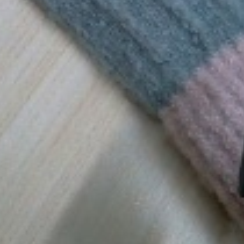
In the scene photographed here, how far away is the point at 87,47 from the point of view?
13.7cm

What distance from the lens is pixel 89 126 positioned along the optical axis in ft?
0.43

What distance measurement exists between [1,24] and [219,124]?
0.06m

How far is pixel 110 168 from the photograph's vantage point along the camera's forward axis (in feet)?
0.42

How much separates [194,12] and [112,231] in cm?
5.8

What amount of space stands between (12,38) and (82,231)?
5.3 centimetres

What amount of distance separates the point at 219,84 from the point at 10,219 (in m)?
0.06

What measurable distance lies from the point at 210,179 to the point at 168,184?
0.39 inches

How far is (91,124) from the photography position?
131mm

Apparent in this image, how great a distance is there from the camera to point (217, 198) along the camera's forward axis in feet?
0.44

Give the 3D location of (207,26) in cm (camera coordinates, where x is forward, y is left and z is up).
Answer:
(13.3, -2.1, 2.4)

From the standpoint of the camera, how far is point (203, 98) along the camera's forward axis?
12.7 cm

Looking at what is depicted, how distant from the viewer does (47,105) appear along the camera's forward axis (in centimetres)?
12.9

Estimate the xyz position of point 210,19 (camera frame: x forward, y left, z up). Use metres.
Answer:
(0.134, -0.022, 0.026)

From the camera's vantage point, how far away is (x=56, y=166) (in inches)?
4.91

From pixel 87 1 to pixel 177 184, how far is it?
0.05 meters

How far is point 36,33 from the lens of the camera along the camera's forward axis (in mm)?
135

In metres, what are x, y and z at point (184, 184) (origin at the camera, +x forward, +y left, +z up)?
(0.134, -0.015, -0.015)
